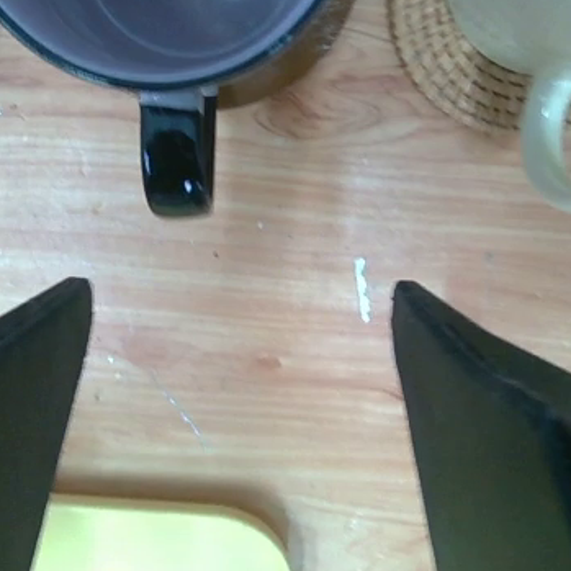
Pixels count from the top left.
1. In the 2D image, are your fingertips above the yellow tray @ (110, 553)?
Yes
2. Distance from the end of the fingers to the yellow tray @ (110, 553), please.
Around 0.19 meters
